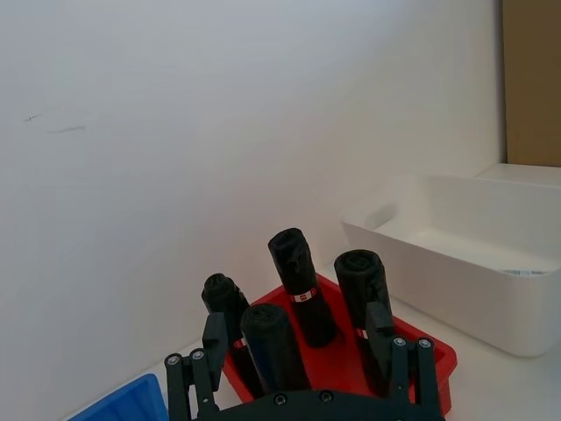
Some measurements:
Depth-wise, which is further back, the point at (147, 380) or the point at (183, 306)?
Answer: the point at (183, 306)
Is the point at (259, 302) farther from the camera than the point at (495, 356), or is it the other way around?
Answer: the point at (259, 302)
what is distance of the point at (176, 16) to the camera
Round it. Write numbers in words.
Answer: forty-four centimetres
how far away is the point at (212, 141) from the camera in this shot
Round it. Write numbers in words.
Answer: fifty centimetres
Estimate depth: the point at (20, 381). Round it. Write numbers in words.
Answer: forty-three centimetres
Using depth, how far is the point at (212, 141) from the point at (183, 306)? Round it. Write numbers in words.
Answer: twenty-five centimetres
